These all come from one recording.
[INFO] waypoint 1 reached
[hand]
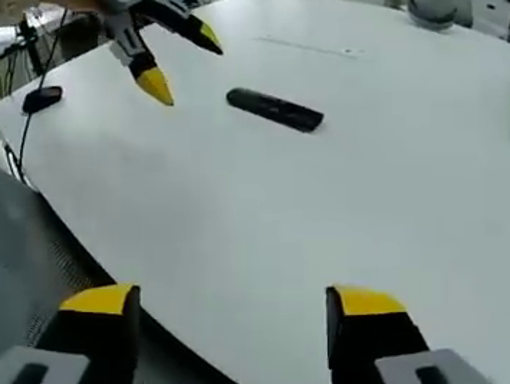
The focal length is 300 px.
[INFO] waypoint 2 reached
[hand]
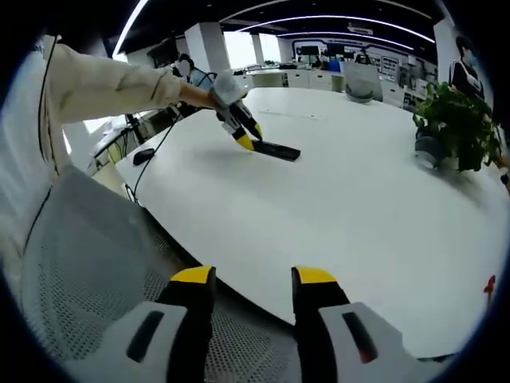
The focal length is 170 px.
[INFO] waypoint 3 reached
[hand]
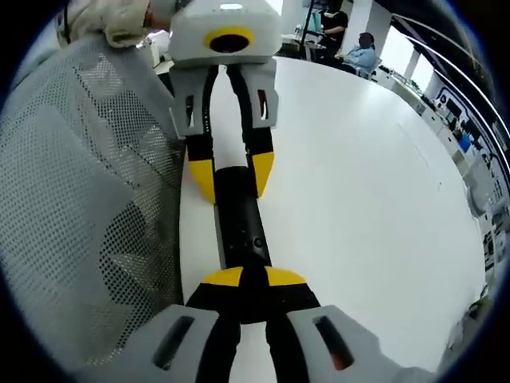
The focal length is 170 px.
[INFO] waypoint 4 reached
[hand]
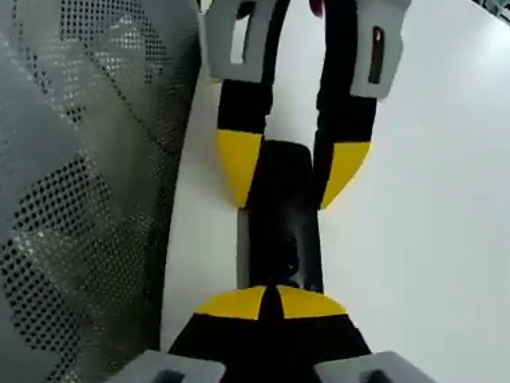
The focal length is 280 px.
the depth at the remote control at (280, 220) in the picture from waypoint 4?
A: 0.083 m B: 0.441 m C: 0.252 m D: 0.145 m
D: 0.145 m
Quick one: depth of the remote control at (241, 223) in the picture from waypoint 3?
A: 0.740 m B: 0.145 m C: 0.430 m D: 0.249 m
B: 0.145 m
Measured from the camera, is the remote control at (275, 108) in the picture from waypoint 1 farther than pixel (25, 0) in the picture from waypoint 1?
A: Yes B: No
A: Yes
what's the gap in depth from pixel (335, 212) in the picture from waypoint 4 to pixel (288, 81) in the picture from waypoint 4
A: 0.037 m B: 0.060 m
A: 0.037 m
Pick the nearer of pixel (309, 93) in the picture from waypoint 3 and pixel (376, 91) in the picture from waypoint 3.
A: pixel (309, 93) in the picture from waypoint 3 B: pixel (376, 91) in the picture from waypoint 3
A: pixel (309, 93) in the picture from waypoint 3
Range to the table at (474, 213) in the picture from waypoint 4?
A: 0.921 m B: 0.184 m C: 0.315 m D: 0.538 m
B: 0.184 m
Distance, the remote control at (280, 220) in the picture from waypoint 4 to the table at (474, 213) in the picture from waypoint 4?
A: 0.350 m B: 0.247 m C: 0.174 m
C: 0.174 m
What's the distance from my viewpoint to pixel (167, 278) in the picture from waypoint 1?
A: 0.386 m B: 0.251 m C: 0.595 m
B: 0.251 m
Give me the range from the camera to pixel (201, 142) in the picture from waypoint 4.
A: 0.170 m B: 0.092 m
A: 0.170 m
